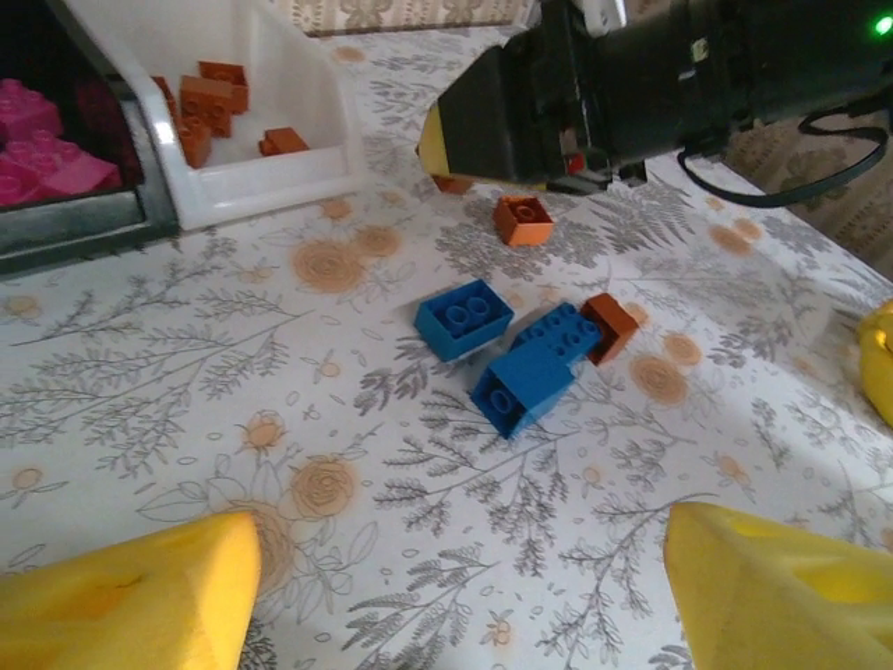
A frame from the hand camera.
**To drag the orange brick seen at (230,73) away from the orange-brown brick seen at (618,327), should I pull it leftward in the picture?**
yes

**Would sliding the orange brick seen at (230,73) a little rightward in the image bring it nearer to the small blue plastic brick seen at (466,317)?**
yes

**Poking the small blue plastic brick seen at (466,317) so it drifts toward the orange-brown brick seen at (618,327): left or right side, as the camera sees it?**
left

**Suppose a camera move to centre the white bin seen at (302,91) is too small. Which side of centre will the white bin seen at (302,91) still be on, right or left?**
left

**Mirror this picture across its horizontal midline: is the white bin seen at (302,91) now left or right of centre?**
left

